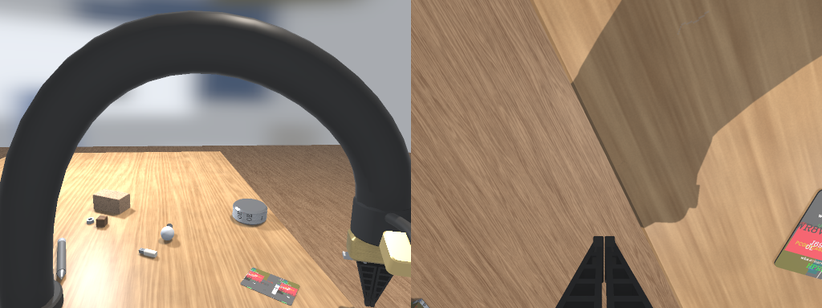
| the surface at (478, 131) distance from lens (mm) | 998 |
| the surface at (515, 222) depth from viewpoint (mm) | 1125 |
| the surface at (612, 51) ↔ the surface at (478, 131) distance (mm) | 987 |
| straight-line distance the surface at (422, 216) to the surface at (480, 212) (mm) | 244 |
